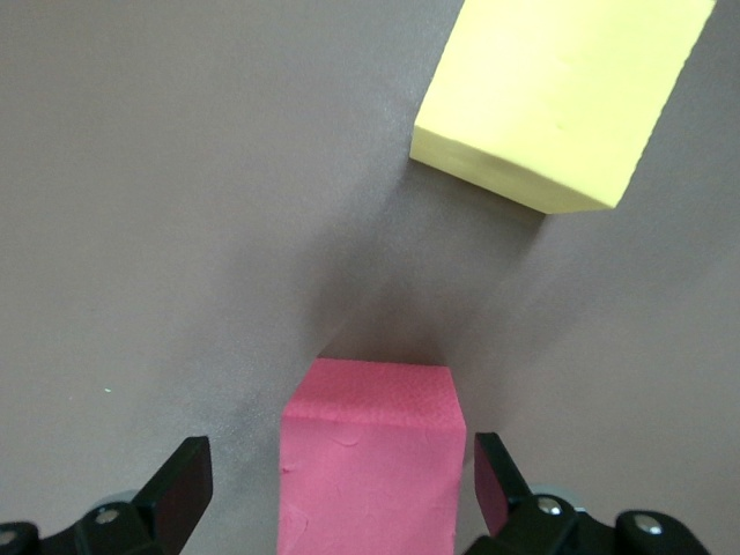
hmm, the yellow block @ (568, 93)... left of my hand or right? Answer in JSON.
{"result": "right"}
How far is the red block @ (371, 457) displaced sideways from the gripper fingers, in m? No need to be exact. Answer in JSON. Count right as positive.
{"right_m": 0.01}
